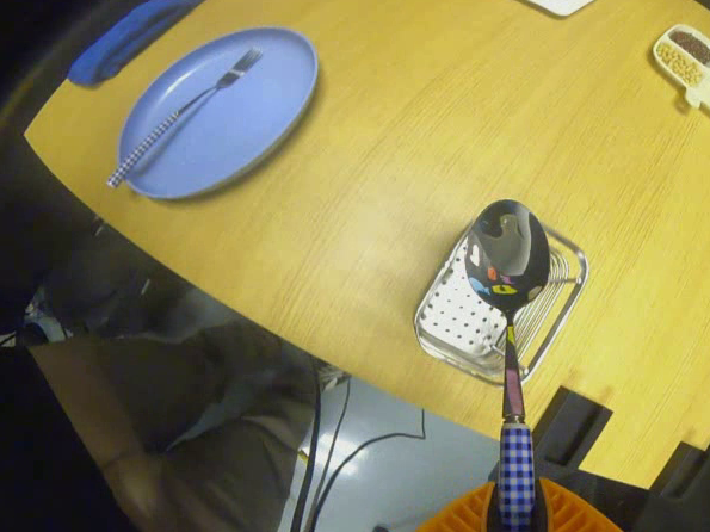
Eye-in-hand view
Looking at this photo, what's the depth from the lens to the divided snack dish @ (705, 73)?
25.2 cm

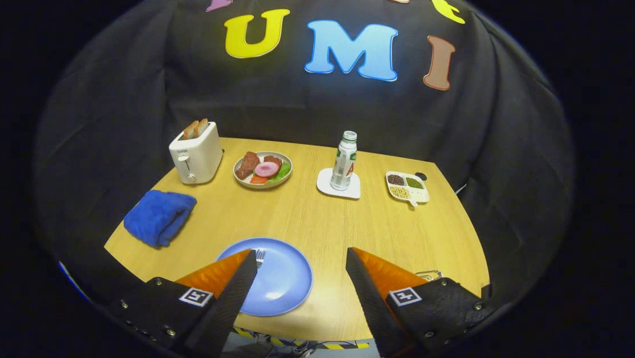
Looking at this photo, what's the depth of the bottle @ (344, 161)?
45.9 cm

